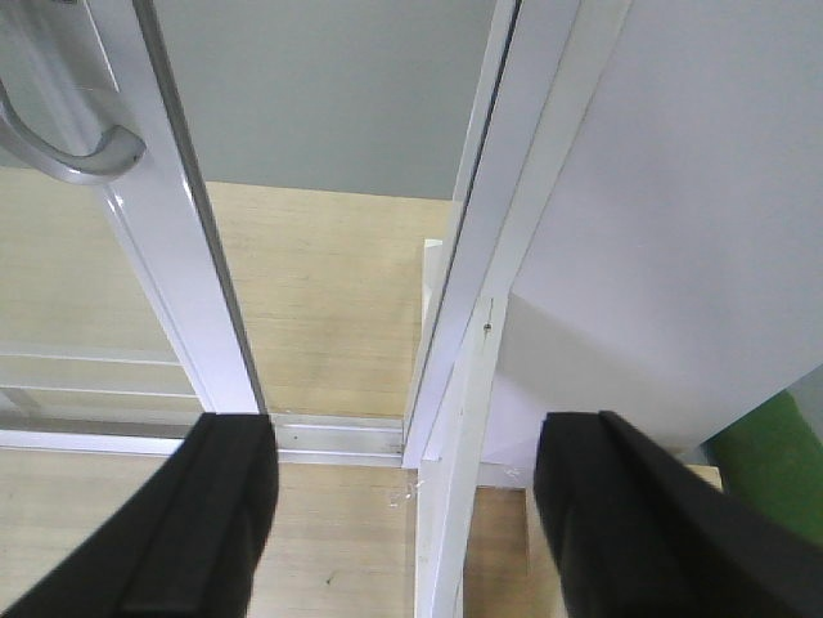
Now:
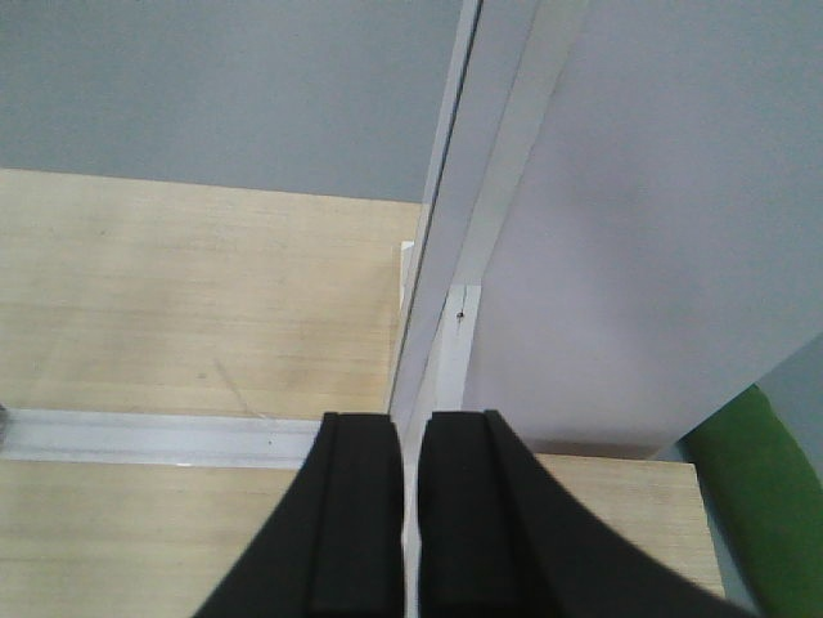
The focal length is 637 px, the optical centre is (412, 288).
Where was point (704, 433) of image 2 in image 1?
[729, 435]
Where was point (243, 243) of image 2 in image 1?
[268, 241]
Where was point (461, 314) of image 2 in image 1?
[487, 326]
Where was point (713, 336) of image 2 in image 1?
[740, 346]
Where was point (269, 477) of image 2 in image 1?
[296, 471]
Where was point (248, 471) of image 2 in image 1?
hidden
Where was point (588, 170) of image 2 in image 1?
[618, 189]
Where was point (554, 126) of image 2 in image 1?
[586, 148]
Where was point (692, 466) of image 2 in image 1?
[716, 470]
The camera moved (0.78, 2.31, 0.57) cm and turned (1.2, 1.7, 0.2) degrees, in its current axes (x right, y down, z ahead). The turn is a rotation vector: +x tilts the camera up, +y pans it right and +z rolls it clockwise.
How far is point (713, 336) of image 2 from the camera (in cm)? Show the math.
Same point in image 1: (740, 346)
Lens distortion: small
With the camera's turn undone = (740, 346) rotated by (-1.2, -1.7, -0.2) degrees = (717, 357)
Parallax in y = 357 - 336 = 21 px
Pixels from centre = 357 - 288 = 69 px
Depth = (focal length × move down - pixels from centre × move ahead) / parallax = (637 × 2.31 - 69 × 0.57) / 21 = (1471.47 - 39.33) / 21 = 1432.14 / 21 = 68.2 cm
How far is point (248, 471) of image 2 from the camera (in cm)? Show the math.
Same point in image 1: hidden, so can't triangulate
Estimated depth ≈ 101.8 cm
